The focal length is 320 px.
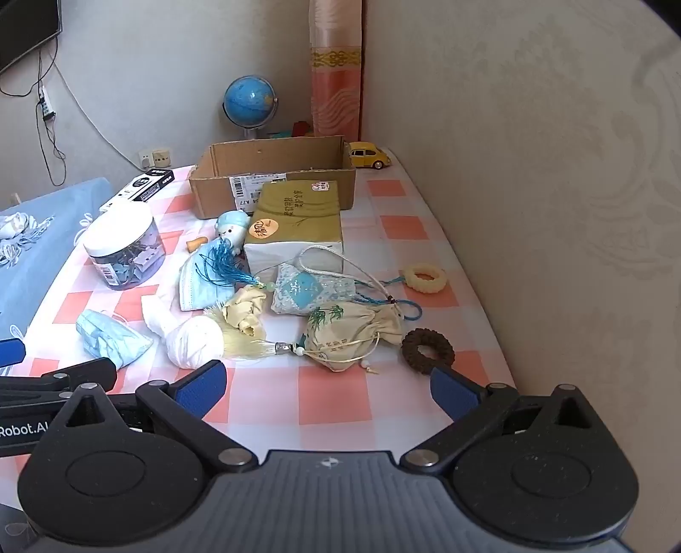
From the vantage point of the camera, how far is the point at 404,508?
1.66 inches

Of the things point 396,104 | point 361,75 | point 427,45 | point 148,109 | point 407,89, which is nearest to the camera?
point 427,45

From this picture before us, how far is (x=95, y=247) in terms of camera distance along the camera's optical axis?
28.7 centimetres

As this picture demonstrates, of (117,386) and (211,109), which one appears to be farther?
(211,109)

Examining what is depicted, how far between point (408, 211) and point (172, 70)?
126.1 centimetres

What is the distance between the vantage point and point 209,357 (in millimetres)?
249

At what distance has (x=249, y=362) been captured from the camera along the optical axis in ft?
0.880

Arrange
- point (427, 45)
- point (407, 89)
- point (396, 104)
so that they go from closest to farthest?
point (427, 45) < point (407, 89) < point (396, 104)

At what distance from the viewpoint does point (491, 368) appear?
10.27 inches

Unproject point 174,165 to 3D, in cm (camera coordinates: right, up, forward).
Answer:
(-74.9, 61.0, 130.5)

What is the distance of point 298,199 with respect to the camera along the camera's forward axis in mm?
346

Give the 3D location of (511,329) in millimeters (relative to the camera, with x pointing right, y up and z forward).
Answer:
(174, -36, 269)

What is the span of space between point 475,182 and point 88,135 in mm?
1683

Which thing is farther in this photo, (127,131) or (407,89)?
(127,131)

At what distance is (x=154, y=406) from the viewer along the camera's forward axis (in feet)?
0.228

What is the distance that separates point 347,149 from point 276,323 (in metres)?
0.296

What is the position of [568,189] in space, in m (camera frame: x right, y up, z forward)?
(0.177, 0.077, 0.178)

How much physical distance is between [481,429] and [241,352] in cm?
24.1

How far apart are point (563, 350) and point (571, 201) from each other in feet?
0.374

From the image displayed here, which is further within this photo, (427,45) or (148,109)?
(148,109)

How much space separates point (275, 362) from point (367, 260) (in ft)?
0.541

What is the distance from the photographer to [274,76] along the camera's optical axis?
3.562 ft

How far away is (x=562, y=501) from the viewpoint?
0.035 m
